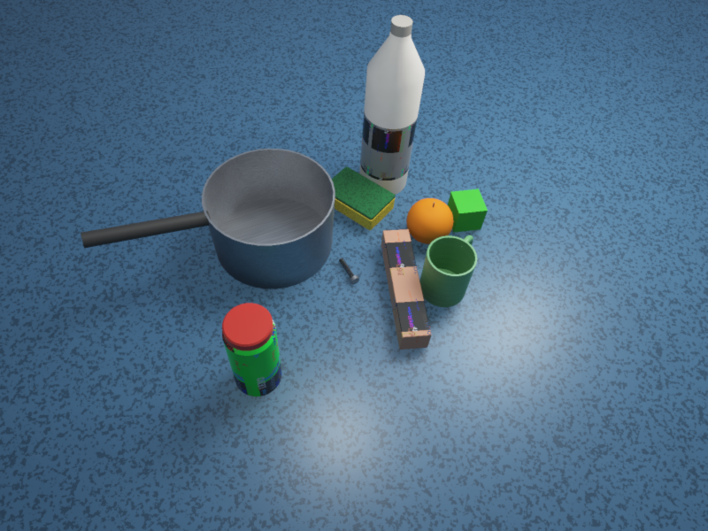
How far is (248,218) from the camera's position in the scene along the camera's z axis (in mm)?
957

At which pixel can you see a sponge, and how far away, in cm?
(361, 198), 95.5 cm

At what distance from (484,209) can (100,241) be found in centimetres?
59.2

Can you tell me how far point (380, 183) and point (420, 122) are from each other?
0.228m

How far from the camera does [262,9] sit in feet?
4.441

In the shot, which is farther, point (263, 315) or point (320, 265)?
point (320, 265)

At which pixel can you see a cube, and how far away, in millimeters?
[467, 210], 929 millimeters

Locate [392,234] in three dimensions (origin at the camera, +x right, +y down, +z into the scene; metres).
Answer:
(0.063, -0.051, 0.905)

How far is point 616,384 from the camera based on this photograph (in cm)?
80.9

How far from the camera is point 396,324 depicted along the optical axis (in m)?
0.833

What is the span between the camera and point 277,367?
742mm

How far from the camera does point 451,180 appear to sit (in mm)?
1039

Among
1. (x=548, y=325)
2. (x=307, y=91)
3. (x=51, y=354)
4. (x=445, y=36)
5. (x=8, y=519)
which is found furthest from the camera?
(x=445, y=36)

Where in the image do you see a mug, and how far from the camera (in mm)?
(448, 261), 894 mm

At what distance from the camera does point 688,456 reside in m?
0.751

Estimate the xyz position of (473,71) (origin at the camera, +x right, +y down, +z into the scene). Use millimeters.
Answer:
(266, -434, 1244)

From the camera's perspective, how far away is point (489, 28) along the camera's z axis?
134.9cm

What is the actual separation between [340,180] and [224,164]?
207 mm

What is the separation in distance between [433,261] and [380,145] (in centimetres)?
20.9

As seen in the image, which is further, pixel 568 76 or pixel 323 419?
pixel 568 76

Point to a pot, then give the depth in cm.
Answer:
[256, 214], 96.2 cm
